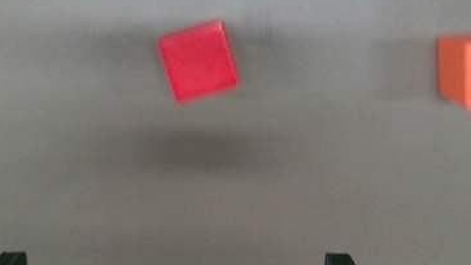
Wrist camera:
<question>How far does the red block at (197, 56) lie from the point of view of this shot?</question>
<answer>37.9 centimeters</answer>
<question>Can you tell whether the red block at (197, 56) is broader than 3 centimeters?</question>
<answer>yes</answer>
